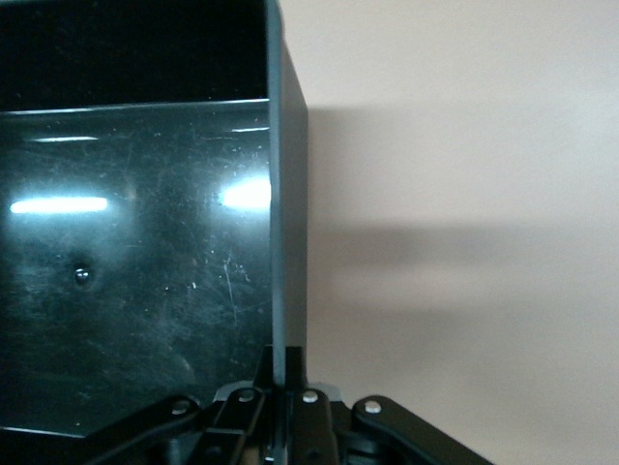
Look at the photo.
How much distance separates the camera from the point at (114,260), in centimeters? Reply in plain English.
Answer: Seen from the camera, the point at (114,260) lies at a depth of 25.8cm.
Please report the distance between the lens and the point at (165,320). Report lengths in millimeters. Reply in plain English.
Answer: The depth of the point at (165,320) is 257mm.
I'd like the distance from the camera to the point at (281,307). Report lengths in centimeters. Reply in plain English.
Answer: The distance between the lens and the point at (281,307) is 13.3cm.
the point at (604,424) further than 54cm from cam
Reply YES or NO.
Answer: NO
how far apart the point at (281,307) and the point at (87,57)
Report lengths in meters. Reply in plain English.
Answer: The real-world distance between the point at (281,307) and the point at (87,57) is approximately 0.156m.
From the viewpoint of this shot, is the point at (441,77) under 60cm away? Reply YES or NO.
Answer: YES
